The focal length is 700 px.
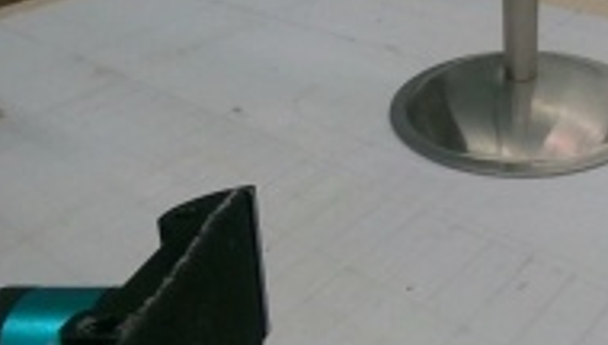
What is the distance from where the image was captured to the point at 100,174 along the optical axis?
391mm

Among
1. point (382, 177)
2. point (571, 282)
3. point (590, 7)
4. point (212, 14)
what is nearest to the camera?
point (571, 282)

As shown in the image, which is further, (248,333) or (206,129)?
(206,129)

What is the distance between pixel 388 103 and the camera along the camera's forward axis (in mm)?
412

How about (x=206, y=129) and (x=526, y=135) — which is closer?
(x=526, y=135)

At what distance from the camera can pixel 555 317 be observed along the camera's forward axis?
24.6cm

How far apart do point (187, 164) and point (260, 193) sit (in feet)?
0.180

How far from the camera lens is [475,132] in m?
0.357

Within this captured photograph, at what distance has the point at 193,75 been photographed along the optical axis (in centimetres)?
48.6

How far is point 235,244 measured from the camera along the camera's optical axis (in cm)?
9.4

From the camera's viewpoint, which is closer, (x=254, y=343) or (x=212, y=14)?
(x=254, y=343)

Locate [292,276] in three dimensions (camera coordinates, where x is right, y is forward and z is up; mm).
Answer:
(-4, 293, -43)

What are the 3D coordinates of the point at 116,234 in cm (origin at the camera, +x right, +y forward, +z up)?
(-8.3, 34.0, -2.9)

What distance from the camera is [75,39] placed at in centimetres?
57.4

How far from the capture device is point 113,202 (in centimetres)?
36.4

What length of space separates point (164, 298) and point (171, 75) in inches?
16.86

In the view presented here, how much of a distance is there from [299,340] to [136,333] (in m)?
0.198

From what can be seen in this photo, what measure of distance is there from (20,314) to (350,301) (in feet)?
0.653

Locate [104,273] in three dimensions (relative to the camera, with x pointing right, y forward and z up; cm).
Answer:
(-8.3, 31.6, -4.3)

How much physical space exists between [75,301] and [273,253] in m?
0.225

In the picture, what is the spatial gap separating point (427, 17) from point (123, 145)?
0.790ft

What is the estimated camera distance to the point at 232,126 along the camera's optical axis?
41.6cm

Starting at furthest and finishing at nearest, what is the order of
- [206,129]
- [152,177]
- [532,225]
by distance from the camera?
[206,129]
[152,177]
[532,225]
